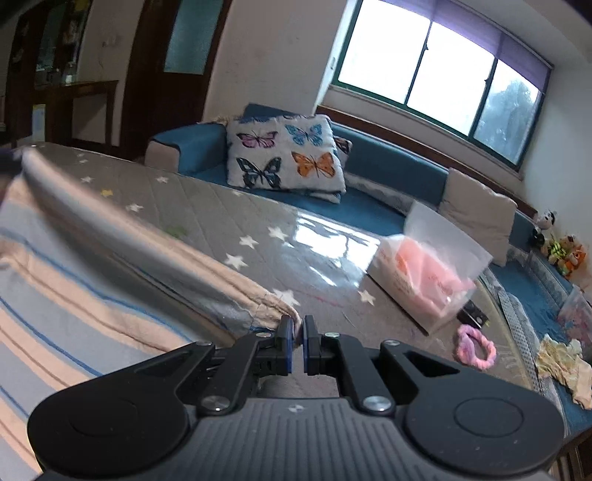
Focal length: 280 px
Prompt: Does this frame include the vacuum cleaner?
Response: no

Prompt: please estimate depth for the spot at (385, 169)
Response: about 1.60 metres

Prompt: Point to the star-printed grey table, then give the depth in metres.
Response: (207, 207), 0.39 metres

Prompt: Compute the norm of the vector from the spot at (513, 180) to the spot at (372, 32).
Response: about 1.92 metres

